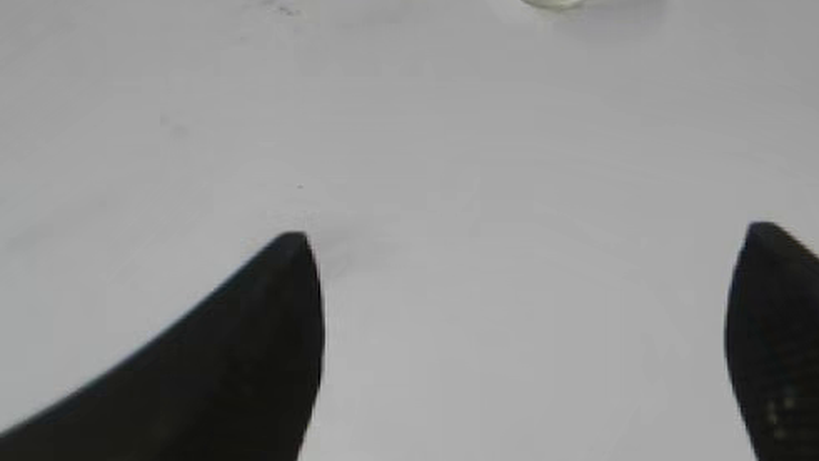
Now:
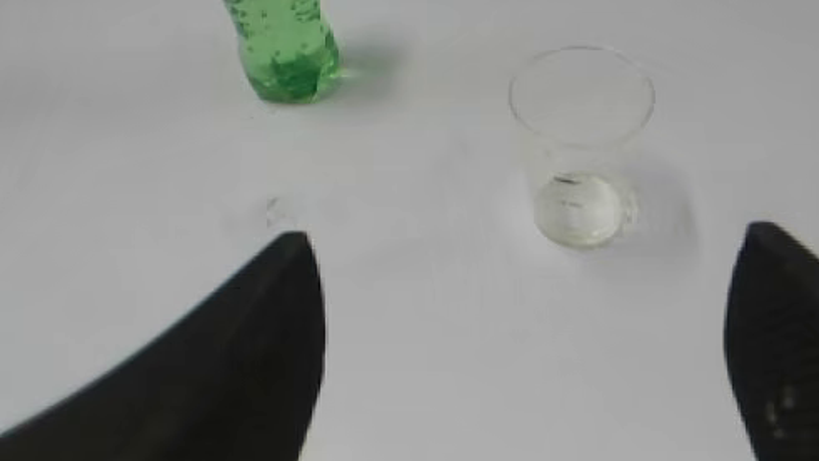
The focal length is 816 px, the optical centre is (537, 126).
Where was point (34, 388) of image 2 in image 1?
[28, 130]
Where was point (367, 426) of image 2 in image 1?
[352, 157]
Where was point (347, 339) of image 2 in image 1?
[330, 88]
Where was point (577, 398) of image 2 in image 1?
[550, 132]
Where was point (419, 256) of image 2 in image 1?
[397, 18]
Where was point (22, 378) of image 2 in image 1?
[16, 122]
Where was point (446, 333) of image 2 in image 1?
[425, 81]
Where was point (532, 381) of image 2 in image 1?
[508, 119]
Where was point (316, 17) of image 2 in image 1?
out of view
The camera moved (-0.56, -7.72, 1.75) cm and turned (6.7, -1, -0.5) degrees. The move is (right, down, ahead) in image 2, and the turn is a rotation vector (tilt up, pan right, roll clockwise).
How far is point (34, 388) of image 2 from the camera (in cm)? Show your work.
Match in image 1: (28, 130)
Lens distortion: small
Corrected for the turn = (28, 130) rotated by (-6.7, 1, 0.5) degrees = (44, 221)
Disparity in y = 221 - 388 = -167 px
Pixels from centre = 221 - 126 = 95 px
Depth = (focal length * move down - pixels from centre * move ahead) / disparity = (816 * (-7.72) - 95 * 1.75) / (-167) = (-6299.52 - 166.25) / (-167) = -6465.77 / (-167) = 38.7 cm
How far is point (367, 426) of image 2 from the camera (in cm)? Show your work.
Match in image 1: (352, 157)
Lens distortion: small
Corrected for the turn = (352, 157) rotated by (-6.7, 1, 0.5) degrees = (364, 252)
Disparity in y = 252 - 426 = -174 px
Pixels from centre = 252 - 126 = 126 px
Depth = (focal length * move down - pixels from centre * move ahead) / disparity = (816 * (-7.72) - 126 * 1.75) / (-174) = (-6299.52 - 220.5) / (-174) = -6520.02 / (-174) = 37.5 cm
